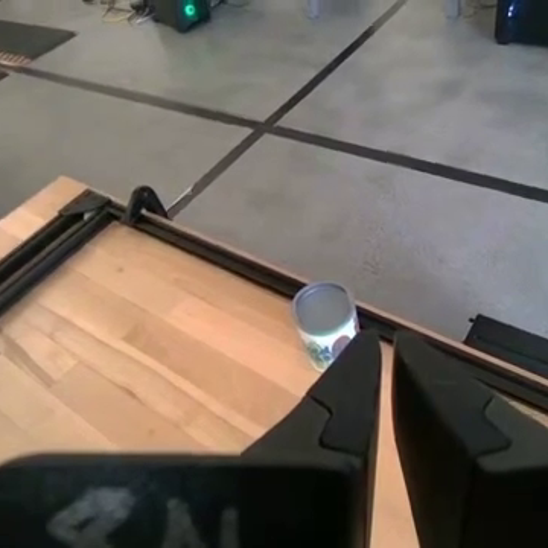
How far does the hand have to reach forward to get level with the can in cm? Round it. 36 cm.
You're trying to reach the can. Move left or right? Left.
